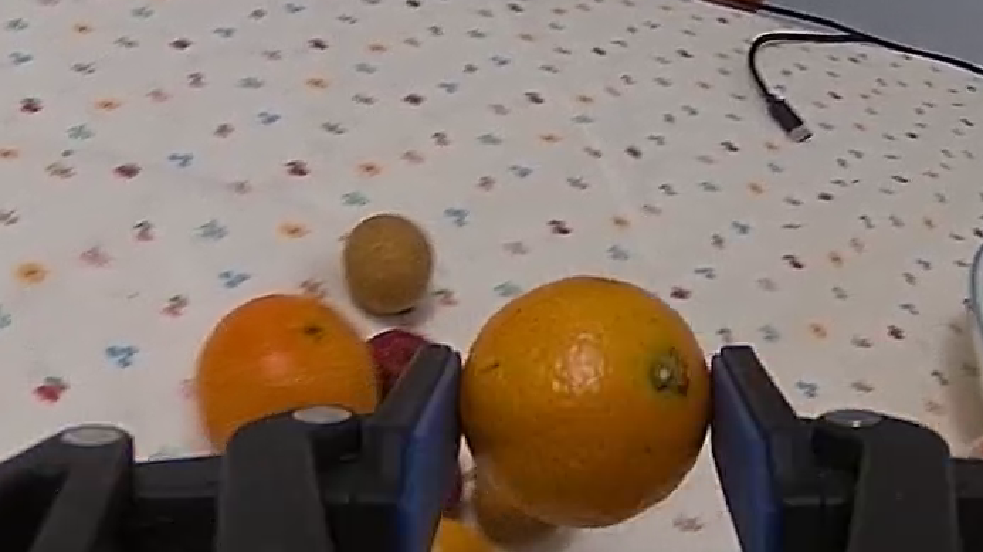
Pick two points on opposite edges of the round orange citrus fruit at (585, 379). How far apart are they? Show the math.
Actual size ≈ 3.6 cm
Endpoints: (585, 277), (585, 527)
Size in pixels = 527 - 277 = 250 px
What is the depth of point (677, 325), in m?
0.151
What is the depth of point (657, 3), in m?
0.573
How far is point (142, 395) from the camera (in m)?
0.224
